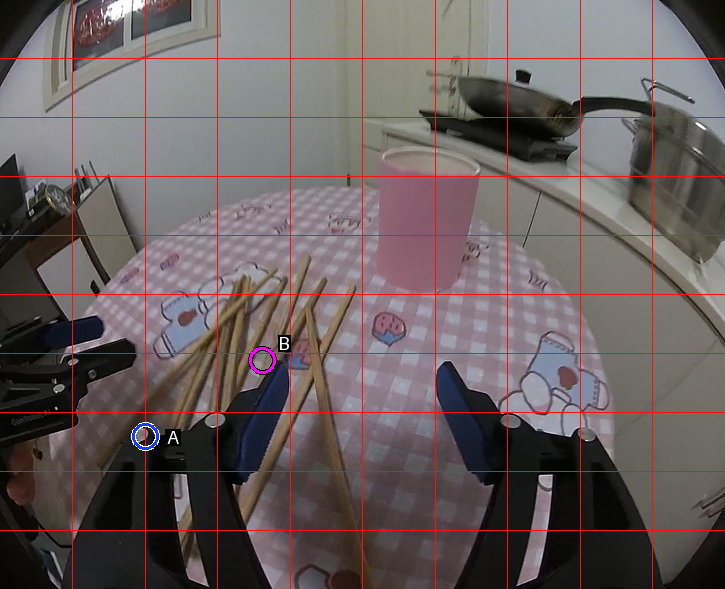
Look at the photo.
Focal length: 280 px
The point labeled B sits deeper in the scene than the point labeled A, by 13.3 cm.
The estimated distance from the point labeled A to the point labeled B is 13.4 cm.
